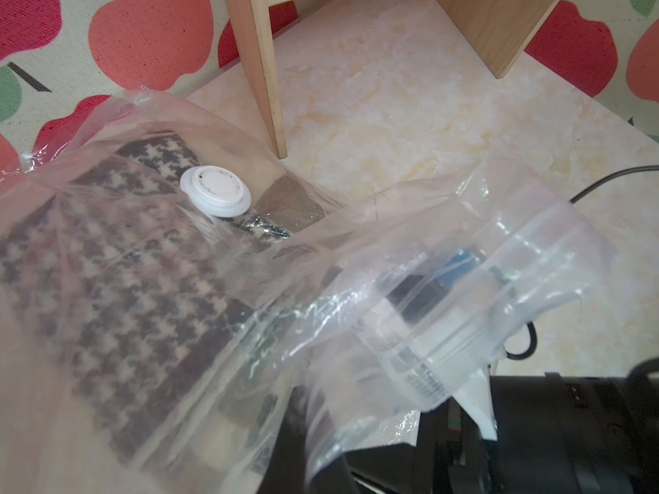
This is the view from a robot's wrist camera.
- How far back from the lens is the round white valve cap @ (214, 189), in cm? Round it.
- 26 cm
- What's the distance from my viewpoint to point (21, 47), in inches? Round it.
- 11 in
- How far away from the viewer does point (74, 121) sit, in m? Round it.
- 0.37 m
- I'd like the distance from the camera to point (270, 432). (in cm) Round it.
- 19 cm
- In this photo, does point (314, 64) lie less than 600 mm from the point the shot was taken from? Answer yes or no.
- yes
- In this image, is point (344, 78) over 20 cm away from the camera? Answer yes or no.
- yes
